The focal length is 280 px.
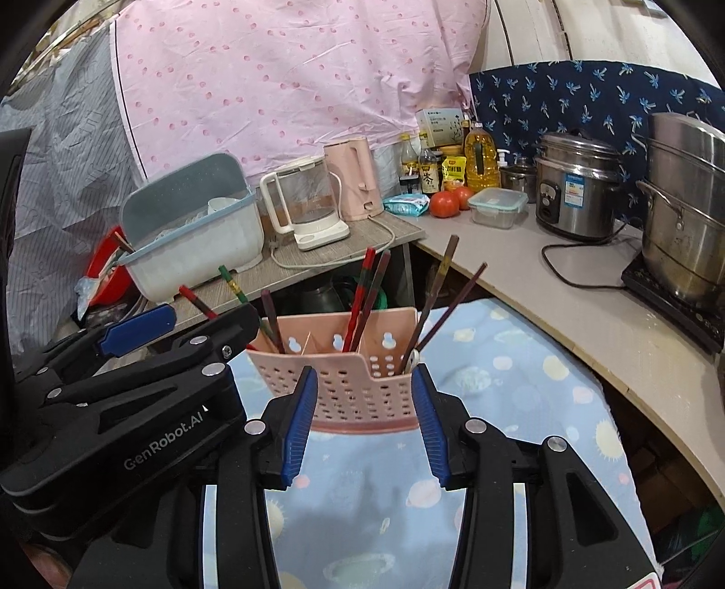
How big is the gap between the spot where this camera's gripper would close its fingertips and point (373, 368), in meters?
0.226

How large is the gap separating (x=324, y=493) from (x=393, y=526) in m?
0.091

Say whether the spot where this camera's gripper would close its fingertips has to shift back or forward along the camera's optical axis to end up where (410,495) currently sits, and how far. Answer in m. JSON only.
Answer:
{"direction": "forward", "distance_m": 0.127}

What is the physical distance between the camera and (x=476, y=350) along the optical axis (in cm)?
41.5

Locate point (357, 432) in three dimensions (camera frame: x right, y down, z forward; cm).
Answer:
(-0.9, 16.4, 33.8)

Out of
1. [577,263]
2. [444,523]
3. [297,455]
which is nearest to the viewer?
[297,455]

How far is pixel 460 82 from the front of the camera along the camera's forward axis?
0.857 meters

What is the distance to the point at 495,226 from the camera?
68.4 cm

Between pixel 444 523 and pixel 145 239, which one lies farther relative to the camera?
pixel 145 239

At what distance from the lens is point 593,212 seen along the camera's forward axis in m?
0.483

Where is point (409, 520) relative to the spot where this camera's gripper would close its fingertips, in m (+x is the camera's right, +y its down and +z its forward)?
(0.047, 0.192, 0.102)

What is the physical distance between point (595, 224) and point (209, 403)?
783 millimetres

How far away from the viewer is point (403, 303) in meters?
0.888

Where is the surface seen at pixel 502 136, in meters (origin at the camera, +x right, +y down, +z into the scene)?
(0.572, -0.699, 0.911)

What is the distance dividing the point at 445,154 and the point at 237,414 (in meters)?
1.100

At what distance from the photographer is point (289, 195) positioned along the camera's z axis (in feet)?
2.241

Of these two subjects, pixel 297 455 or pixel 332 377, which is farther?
pixel 332 377

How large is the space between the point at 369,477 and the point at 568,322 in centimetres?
37.7

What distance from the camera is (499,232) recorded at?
26.07 inches

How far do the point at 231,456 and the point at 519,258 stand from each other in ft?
2.055

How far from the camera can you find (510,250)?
1.904 feet

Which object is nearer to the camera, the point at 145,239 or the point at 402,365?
the point at 402,365

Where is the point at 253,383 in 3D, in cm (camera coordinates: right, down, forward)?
(-19.0, 13.4, 44.2)

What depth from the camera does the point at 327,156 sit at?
721mm

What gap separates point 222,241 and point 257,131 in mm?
412

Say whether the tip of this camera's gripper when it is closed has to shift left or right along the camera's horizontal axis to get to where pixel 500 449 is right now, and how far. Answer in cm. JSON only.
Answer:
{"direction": "right", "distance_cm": 3.7}

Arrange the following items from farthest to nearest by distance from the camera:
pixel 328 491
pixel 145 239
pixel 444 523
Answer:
pixel 145 239
pixel 328 491
pixel 444 523
